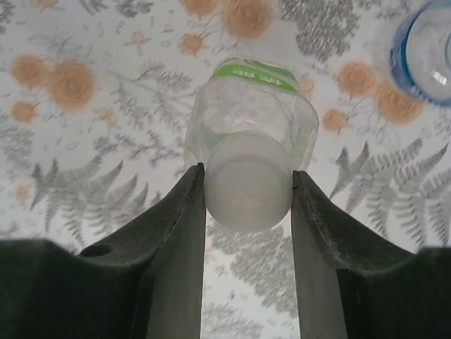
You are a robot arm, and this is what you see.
In a NumPy image array indexed as img[row, col] with row 0 at the top, is the row index of the blue-labelled bottle near 423,70 larger than that of the white cap near 249,174?
[A] yes [B] no
Answer: B
In top-left-origin pixel coordinates, would checking whether the y of the green-labelled bottle near 252,112 exceeds the y of the white cap near 249,174 return true?
[A] no [B] yes
Answer: A
Using a heat-style depth colormap where near is light and far is dark, would the blue-labelled bottle near 423,70 or the white cap near 249,174 be the lighter patch? Pick the blue-labelled bottle near 423,70 or the white cap near 249,174.
[A] the blue-labelled bottle [B] the white cap
Answer: B
After a 90-degree clockwise rotation of the image, is the blue-labelled bottle near 423,70 positioned above or below the white cap near 249,174?
[A] below [B] above
Answer: A
After turning the image 90 degrees clockwise, is the blue-labelled bottle near 423,70 below or above the green-labelled bottle near 252,112?
[A] above [B] below
Answer: B
